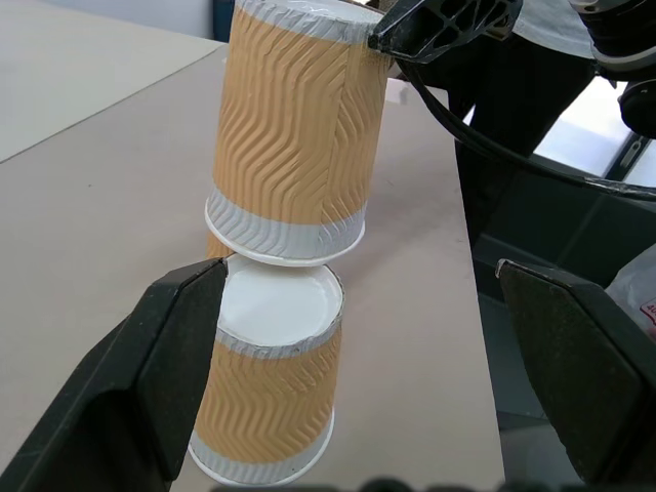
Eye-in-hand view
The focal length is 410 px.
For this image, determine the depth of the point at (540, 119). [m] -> I'd estimate 0.821 meters.
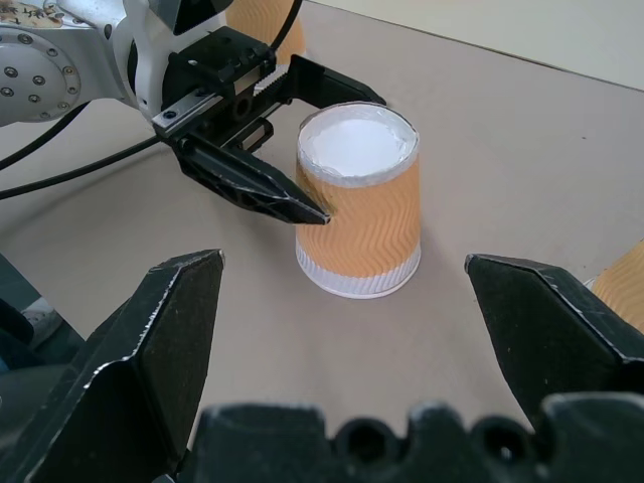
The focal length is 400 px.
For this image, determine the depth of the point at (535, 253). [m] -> I'd estimate 0.233 meters.
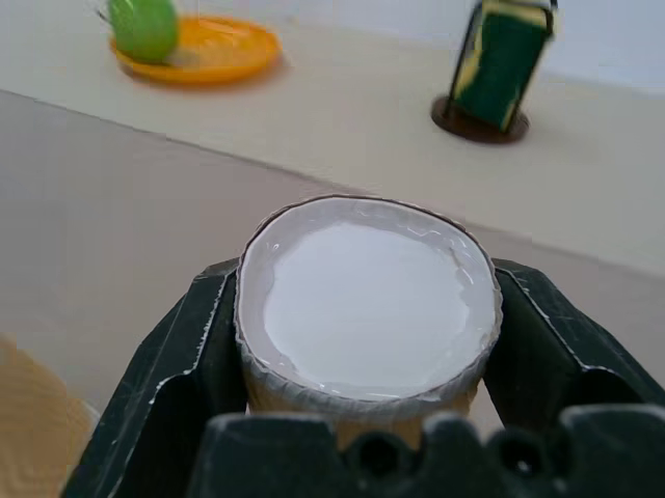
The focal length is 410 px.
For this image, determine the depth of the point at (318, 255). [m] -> I'd estimate 0.085 meters.
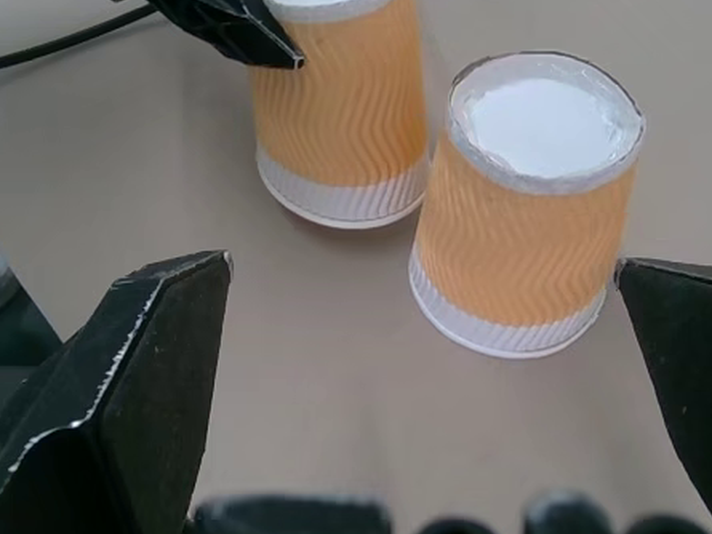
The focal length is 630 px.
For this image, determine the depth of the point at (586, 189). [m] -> I'd estimate 0.169 meters.
